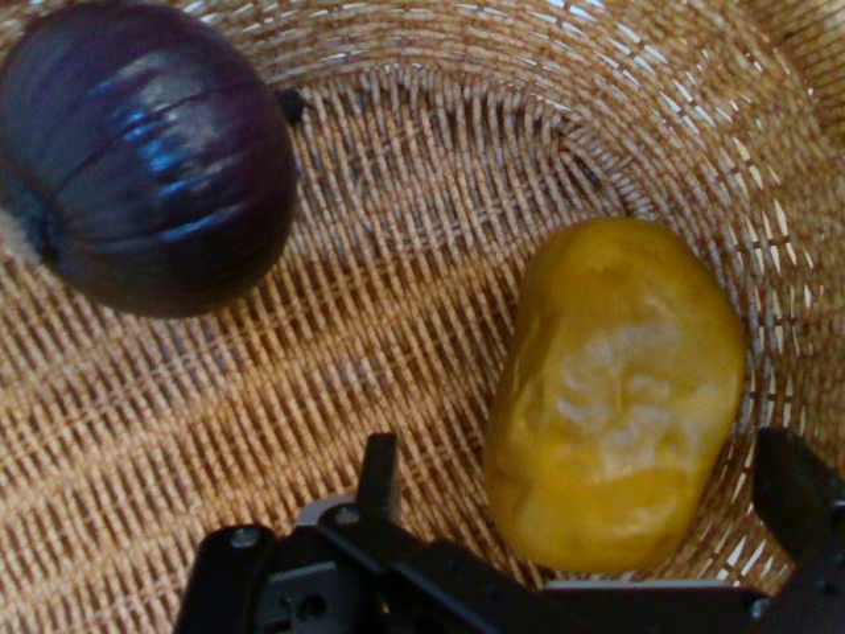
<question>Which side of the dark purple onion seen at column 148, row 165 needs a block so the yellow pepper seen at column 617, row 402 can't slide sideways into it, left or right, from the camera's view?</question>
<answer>right</answer>
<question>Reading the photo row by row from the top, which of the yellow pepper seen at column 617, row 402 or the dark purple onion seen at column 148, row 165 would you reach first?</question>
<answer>the dark purple onion</answer>
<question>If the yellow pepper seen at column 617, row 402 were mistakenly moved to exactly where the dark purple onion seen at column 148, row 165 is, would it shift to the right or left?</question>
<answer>left</answer>
